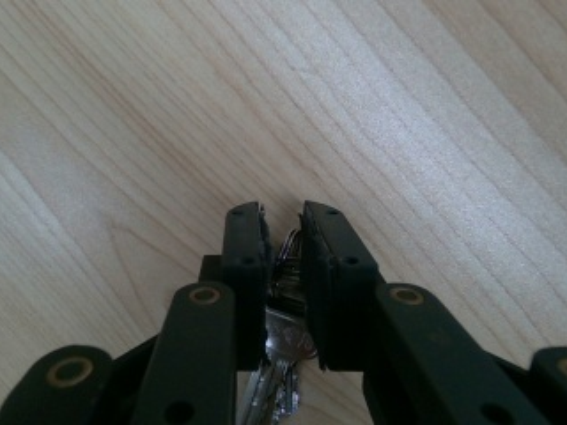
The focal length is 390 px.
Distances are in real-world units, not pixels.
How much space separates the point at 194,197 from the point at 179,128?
0.02m

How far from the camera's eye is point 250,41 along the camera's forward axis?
0.362 feet

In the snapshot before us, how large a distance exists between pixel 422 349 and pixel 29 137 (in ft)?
0.40

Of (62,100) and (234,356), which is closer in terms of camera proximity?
(234,356)

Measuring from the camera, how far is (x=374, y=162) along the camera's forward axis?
114 mm

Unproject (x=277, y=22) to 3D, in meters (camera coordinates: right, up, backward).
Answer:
(-0.002, 0.054, -0.110)

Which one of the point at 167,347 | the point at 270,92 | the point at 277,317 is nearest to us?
the point at 167,347

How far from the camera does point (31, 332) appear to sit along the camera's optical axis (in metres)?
0.12

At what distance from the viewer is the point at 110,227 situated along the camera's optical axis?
4.61 inches

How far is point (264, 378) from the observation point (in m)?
0.11

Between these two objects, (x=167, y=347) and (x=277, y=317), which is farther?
(x=277, y=317)

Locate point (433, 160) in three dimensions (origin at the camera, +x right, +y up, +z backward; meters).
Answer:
(0.043, 0.015, -0.114)

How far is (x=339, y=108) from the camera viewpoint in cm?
11.3

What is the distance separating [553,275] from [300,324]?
0.260ft

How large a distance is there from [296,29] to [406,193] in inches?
2.24

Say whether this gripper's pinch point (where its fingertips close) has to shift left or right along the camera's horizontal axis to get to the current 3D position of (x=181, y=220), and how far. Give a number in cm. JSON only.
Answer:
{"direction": "left", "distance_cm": 3.0}

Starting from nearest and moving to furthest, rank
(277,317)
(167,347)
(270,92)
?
1. (167,347)
2. (277,317)
3. (270,92)

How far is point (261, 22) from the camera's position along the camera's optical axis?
0.11m

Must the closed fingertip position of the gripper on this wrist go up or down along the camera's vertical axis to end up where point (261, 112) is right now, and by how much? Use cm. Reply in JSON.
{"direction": "up", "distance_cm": 3.6}

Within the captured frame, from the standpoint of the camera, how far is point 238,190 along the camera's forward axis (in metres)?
0.12

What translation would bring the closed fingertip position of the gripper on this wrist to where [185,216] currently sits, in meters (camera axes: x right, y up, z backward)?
(-0.029, 0.005, -0.004)

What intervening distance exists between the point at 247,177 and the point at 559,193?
89 mm

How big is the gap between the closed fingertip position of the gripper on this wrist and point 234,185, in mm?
20

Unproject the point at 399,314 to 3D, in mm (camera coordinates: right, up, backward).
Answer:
(19, -17, -65)

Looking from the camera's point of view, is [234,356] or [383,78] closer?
[234,356]

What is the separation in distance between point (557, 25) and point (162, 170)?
0.12 meters

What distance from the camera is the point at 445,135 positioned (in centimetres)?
11.3
